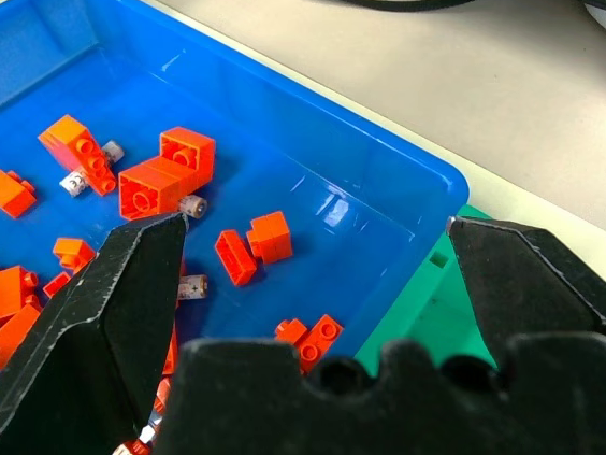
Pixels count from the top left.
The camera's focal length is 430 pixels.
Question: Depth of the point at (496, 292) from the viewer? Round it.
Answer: It's 3 in away.

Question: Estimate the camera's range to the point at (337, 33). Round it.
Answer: Depth: 15 in.

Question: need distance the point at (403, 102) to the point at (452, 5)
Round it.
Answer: That's roughly 5 in.

